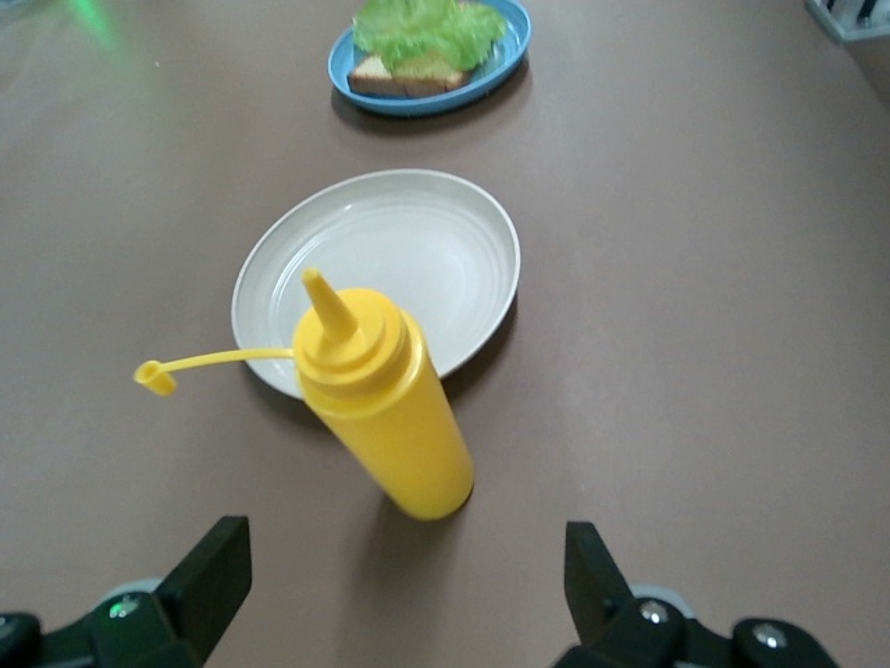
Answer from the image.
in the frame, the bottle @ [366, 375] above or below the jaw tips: above
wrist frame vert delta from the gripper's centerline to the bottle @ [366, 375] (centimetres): up: 4.5
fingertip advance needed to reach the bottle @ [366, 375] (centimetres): 2.1
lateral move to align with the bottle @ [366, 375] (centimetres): left: 1.6
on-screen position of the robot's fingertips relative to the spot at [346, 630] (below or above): above
